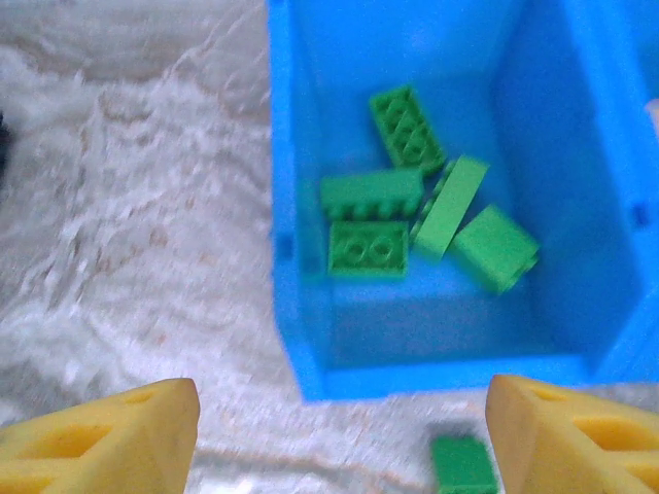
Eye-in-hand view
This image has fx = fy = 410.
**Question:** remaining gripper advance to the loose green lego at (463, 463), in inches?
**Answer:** Roughly 3.1 in

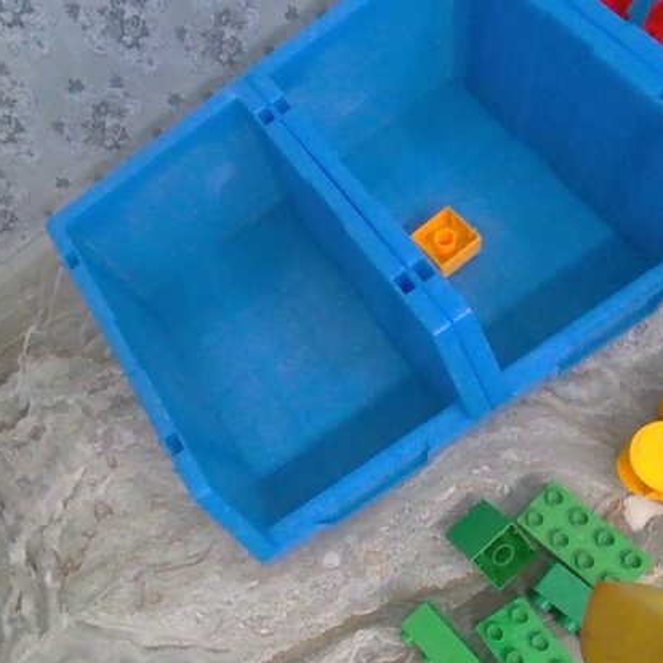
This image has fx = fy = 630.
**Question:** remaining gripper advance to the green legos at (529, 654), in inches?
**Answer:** Roughly 6.7 in

